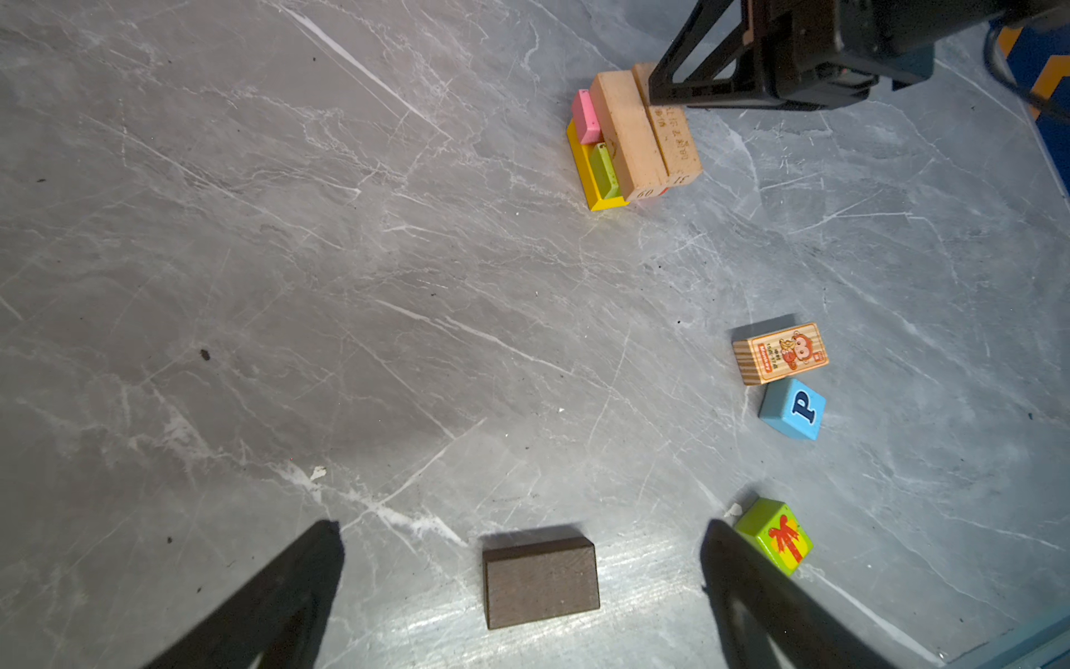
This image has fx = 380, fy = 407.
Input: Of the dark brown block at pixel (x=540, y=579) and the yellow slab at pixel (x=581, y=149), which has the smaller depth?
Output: The dark brown block is closer.
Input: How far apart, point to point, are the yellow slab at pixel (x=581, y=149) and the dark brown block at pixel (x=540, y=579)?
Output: ~246 millimeters
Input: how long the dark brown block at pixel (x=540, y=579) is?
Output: close to 59 millimeters
